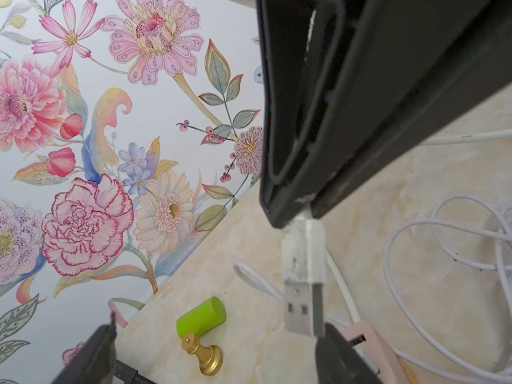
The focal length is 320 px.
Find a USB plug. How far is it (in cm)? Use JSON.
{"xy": [302, 279], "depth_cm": 8.4}
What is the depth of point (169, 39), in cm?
51.6
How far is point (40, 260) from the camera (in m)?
0.493
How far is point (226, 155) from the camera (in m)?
0.580
